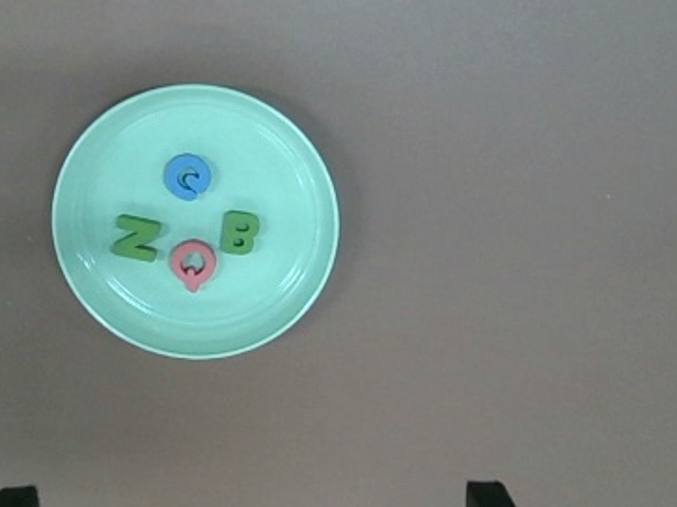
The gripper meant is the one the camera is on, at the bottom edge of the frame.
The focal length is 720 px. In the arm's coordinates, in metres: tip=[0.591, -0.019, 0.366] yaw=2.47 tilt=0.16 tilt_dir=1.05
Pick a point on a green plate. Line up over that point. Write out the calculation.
Green plate: at (194, 204)
Where the gripper would land: (267, 181)
Gap right in the image ≈ -0.052 m
Gap up in the image ≈ -0.015 m
Image right, in the arm's axes = (cos(yaw), sin(yaw)) = (cos(2.47), sin(2.47)) = (-0.783, 0.622)
Image up, in the arm's axes = (-sin(yaw), cos(yaw)) = (-0.622, -0.783)
Move = gap right × image right + gap up × image up = -0.052 × (-0.783, 0.622) + (-0.015) × (-0.622, -0.783) = (0.050, -0.021) m
New position = tip + move = (0.591, -0.019) + (0.050, -0.021) = (0.641, -0.040) m
Length of the move = √(0.050² + (-0.021)²) = 0.054 m
Lined up before the move (within 0.02 m)? 0.054 ≥ 0.02, so no
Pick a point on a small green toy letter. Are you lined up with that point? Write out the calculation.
Small green toy letter: at (144, 230)
Where the gripper would land: (267, 181)
Gap right in the image ≈ -0.088 m
Gap up in the image ≈ -0.033 m
Image right, in the arm's axes = (cos(yaw), sin(yaw)) = (cos(2.47), sin(2.47)) = (-0.783, 0.622)
Image up, in the arm's axes = (-sin(yaw), cos(yaw)) = (-0.622, -0.783)
Move = gap right × image right + gap up × image up = -0.088 × (-0.783, 0.622) + (-0.033) × (-0.622, -0.783) = (0.089, -0.029) m
New position = tip + move = (0.591, -0.019) + (0.089, -0.029) = (0.680, -0.048) m
Length of the move = √(0.089² + (-0.029)²) = 0.094 m
Lined up (within 0.02 m)? 0.094 ≥ 0.02, so no
